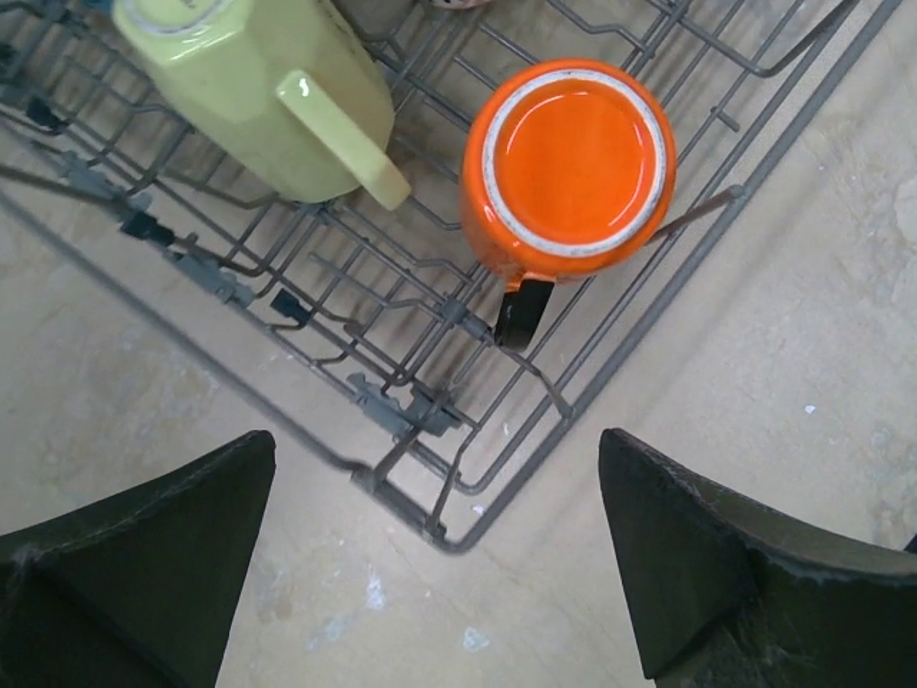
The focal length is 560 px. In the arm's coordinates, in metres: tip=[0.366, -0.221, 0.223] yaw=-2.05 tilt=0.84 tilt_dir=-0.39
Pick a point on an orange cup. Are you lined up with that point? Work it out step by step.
Orange cup: at (573, 165)
Spot straight below the gripper: (482, 390)
Error right in the picture ≈ 0.043 m
Error up in the picture ≈ 0.095 m
Picture right, in the arm's axes = (cos(yaw), sin(yaw)) = (cos(-2.05), sin(-2.05)) = (-0.461, -0.887)
Picture up, in the arm's axes = (-sin(yaw), cos(yaw)) = (0.887, -0.461)
Move = error right × picture right + error up × picture up = 0.043 × (-0.461, -0.887) + 0.095 × (0.887, -0.461) = (0.064, -0.082) m
Goal = tip + move = (0.366, -0.221) + (0.064, -0.082) = (0.430, -0.303) m
Distance to move = √(0.064² + (-0.082)²) = 0.104 m
Lined up (within 0.02 m)? 0.104 ≥ 0.02, so no
